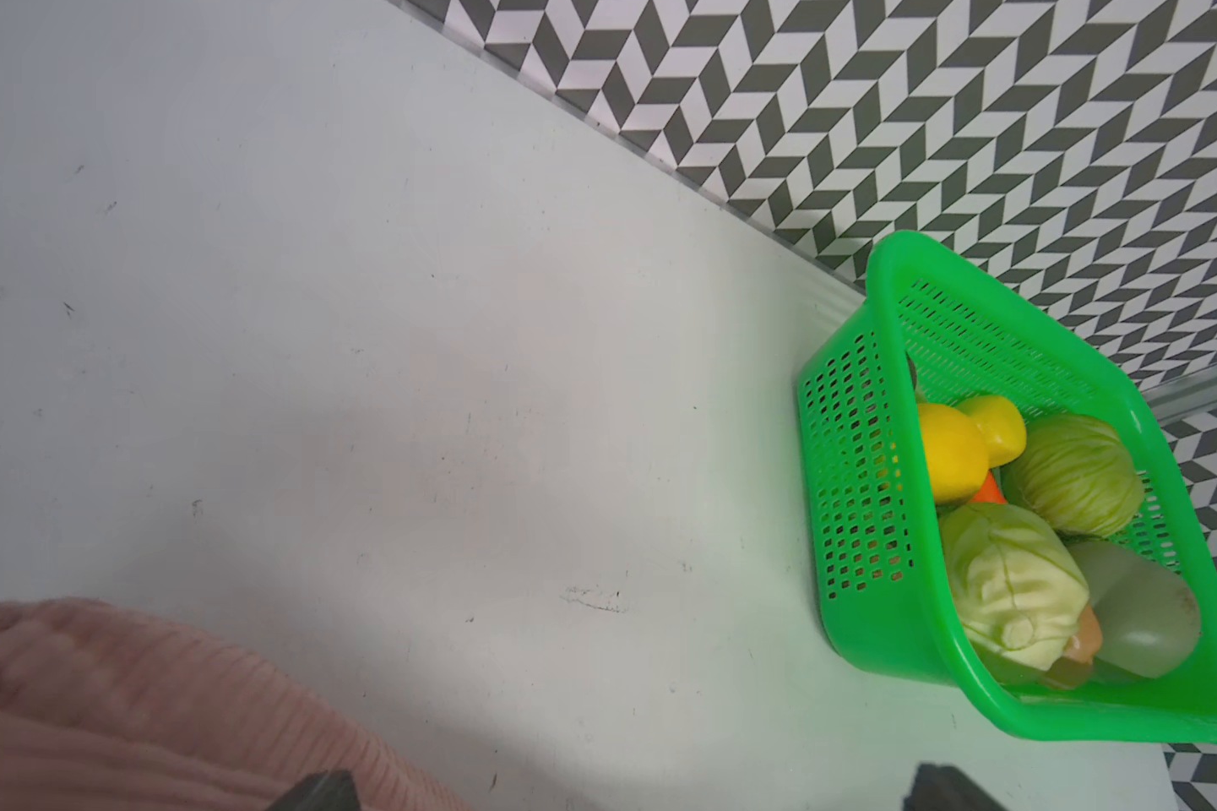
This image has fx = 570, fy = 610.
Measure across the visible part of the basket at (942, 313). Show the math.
Physical size ≈ 26.6 cm
Edges: (997, 281), (1044, 739)
Size in the image = √((1044 - 997)² + (739 - 281)²) = 460 px
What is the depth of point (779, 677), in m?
0.32
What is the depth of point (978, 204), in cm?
42.9
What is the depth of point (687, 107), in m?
0.38
